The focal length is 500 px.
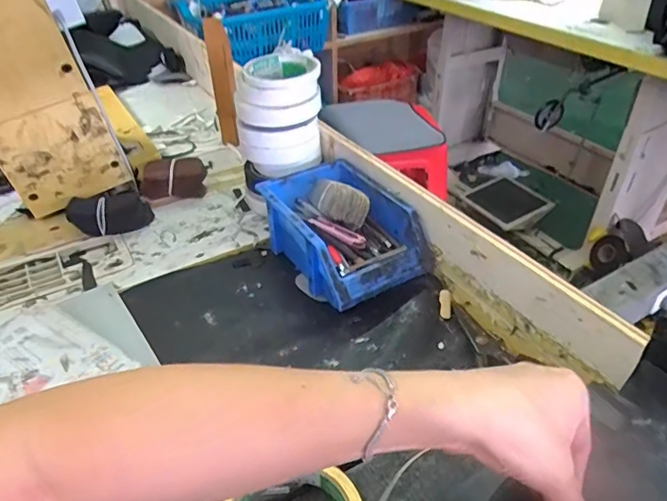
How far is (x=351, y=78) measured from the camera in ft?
7.970

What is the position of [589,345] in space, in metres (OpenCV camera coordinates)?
(0.202, 0.075, 0.397)

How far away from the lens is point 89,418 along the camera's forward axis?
22.6cm

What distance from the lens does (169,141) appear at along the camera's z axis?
88.8 centimetres

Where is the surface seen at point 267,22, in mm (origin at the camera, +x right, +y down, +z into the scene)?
(-255, -882, 1951)

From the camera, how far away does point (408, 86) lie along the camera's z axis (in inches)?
101.25

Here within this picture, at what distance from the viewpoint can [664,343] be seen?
34.1 centimetres

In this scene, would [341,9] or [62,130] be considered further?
[341,9]

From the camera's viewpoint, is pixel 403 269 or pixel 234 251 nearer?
pixel 403 269

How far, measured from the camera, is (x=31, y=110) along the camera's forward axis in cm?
59.4

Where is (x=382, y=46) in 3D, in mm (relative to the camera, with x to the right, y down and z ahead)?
(269, -1118, 2770)

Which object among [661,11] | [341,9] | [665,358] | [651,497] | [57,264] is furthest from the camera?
[341,9]

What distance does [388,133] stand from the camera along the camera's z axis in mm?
1692

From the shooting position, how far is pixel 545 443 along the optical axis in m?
0.256

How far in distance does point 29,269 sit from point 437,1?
198.1cm

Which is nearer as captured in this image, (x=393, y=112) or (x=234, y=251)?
(x=234, y=251)

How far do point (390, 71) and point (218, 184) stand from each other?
77.33 inches

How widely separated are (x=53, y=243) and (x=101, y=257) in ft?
0.228

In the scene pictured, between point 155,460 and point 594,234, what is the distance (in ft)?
5.710

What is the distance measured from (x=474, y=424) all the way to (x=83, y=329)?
0.371 meters

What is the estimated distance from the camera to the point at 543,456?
0.830 feet

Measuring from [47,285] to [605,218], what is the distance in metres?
1.652

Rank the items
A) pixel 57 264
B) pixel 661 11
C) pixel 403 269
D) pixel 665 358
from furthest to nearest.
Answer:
pixel 661 11 → pixel 57 264 → pixel 403 269 → pixel 665 358
